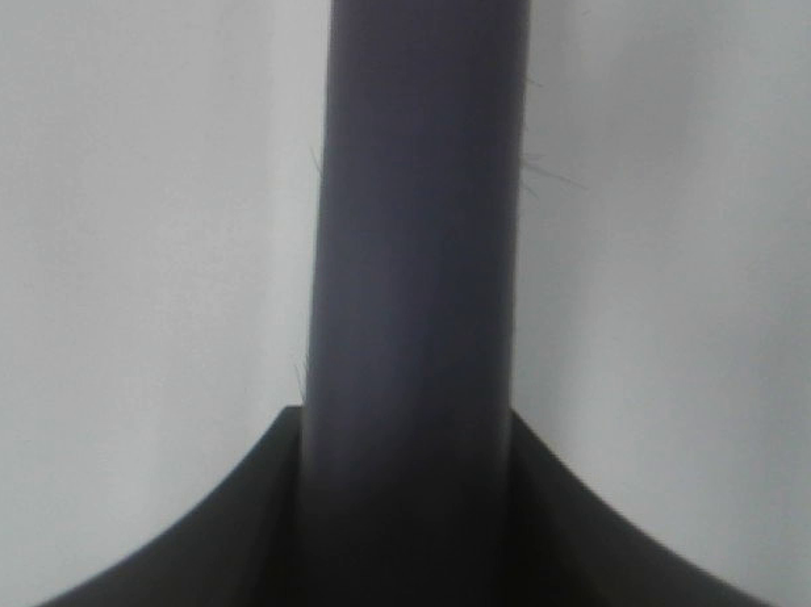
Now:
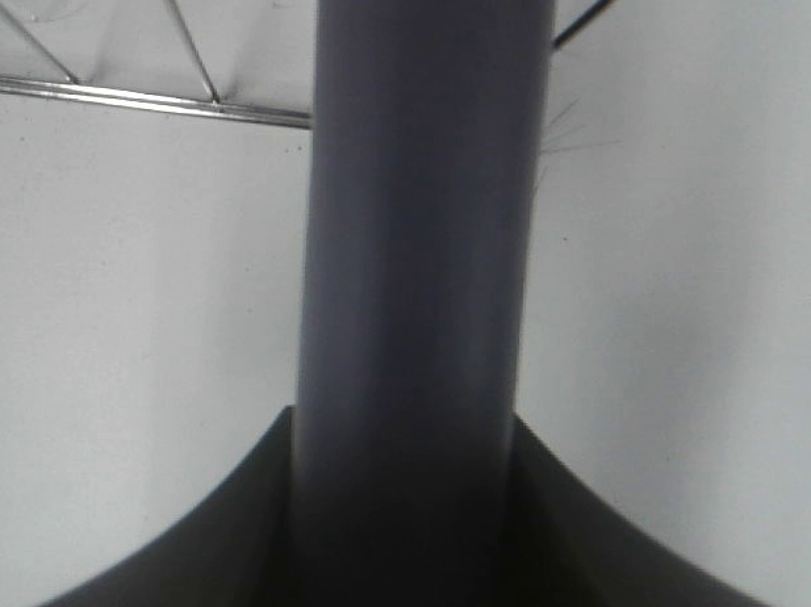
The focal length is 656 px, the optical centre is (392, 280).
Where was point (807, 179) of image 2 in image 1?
out of view
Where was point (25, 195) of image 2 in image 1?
out of view
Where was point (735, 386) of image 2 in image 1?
out of view
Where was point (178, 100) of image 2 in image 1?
out of view
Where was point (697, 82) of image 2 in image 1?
out of view
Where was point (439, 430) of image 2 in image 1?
moved
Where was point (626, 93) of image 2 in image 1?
out of view
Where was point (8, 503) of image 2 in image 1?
[253, 200]
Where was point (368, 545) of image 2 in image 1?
moved
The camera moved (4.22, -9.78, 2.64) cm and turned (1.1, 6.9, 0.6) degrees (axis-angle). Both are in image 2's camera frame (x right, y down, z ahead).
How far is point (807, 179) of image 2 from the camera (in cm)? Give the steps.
Match in image 1: out of view, so can't triangulate
Depth ≈ 24.7 cm
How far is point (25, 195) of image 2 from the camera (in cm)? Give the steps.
Match in image 1: out of view, so can't triangulate
Depth ≈ 21.1 cm
